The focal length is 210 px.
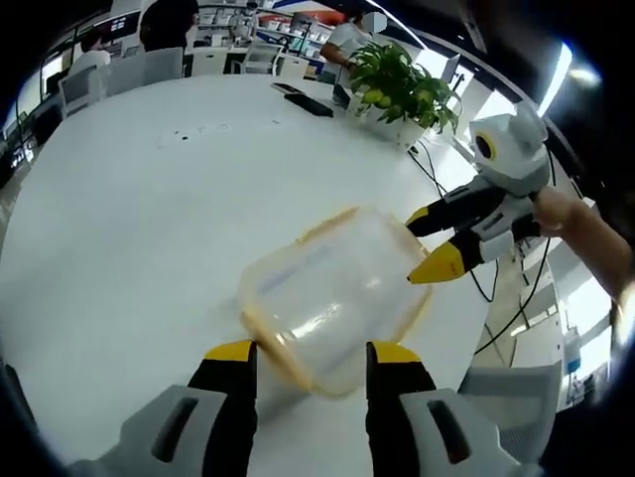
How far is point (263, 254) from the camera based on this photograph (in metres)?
0.220

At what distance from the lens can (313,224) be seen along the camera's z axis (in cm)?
26.9

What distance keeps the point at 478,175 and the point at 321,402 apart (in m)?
0.282

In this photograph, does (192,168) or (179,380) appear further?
(192,168)

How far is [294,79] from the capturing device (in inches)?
31.16

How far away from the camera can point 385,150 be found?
21.01 inches

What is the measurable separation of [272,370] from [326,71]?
1.686 meters

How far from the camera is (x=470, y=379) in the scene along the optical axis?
0.683 ft

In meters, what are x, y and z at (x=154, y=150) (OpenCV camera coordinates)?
(-0.268, -0.161, 0.248)

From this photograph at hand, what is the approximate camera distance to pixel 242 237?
22.3 cm

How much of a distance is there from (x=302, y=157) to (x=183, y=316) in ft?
1.029

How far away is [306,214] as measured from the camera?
0.276 m

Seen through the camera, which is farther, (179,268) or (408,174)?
(408,174)

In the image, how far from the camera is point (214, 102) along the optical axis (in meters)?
0.404

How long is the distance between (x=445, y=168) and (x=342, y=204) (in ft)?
2.410

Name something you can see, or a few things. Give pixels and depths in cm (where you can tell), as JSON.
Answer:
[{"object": "container", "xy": [332, 295]}, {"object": "white table", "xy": [129, 229]}, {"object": "yellow latch", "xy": [265, 335]}, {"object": "plant", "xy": [401, 84], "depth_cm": 42.1}]

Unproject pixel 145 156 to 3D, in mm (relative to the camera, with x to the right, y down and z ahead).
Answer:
(-274, -146, 235)

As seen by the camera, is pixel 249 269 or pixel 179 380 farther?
pixel 249 269
